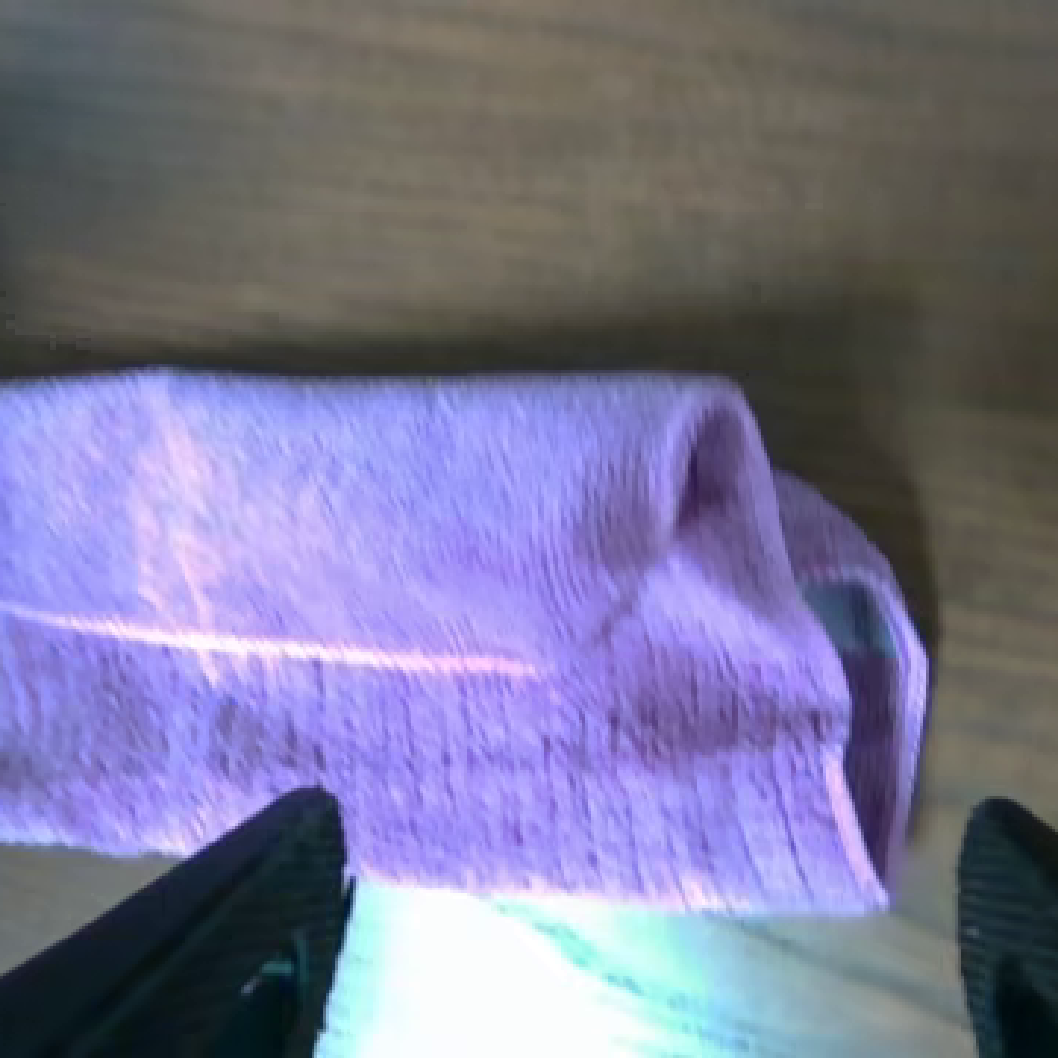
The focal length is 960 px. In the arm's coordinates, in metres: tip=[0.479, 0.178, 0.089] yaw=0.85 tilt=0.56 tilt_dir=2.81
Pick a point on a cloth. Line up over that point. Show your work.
Cloth: pixel (148, 598)
Spot straight below the gripper: (746, 761)
Offset right in the image: about -0.129 m
Offset up in the image: about 0.027 m
Image right, in the arm's axes = (cos(yaw), sin(yaw)) = (cos(0.85), sin(0.85)) = (0.660, 0.751)
Image up, in the arm's axes = (-sin(yaw), cos(yaw)) = (-0.751, 0.660)
Move = offset right * image right + offset up * image up = -0.129 * (0.660, 0.751) + 0.027 * (-0.751, 0.660) = (-0.105, -0.079) m
Goal = tip + move = (0.479, 0.178) + (-0.105, -0.079) = (0.374, 0.099) m
Length of the move = sqrt((-0.105)^2 + (-0.079)^2) = 0.131 m
Lined up before moving (within 0.02 m)? 0.131 >= 0.02, so no
